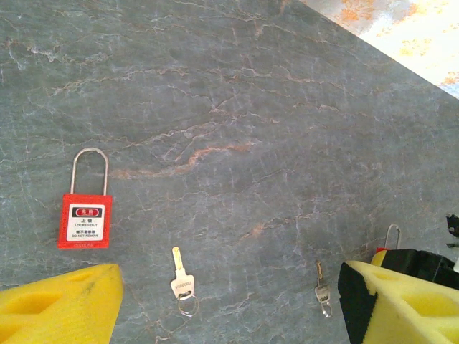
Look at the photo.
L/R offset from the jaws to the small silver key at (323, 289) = right: 12.3 cm
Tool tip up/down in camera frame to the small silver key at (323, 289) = down
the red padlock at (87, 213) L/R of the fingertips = left
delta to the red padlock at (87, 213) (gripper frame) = left: 12.0 cm / down: 6.2 cm / forward: 12.7 cm
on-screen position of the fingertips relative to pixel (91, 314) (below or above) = above
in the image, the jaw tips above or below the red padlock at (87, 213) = below
